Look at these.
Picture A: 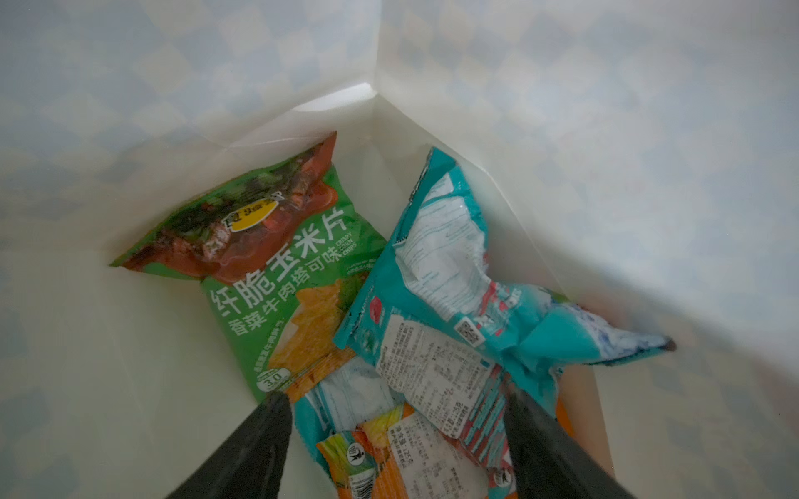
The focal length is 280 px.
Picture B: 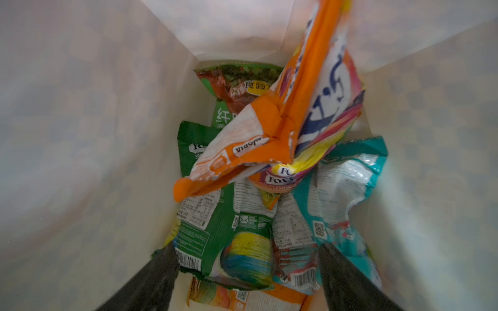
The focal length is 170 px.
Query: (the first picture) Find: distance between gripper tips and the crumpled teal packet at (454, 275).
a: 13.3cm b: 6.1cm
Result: b
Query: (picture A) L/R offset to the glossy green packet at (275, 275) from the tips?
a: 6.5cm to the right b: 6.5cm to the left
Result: b
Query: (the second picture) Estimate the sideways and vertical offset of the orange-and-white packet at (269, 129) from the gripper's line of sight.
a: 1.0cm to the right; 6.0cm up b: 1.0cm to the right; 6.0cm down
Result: a
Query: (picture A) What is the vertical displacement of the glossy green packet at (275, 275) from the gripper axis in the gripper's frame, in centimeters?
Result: 0.7cm up
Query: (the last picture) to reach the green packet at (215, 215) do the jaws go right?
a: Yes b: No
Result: b
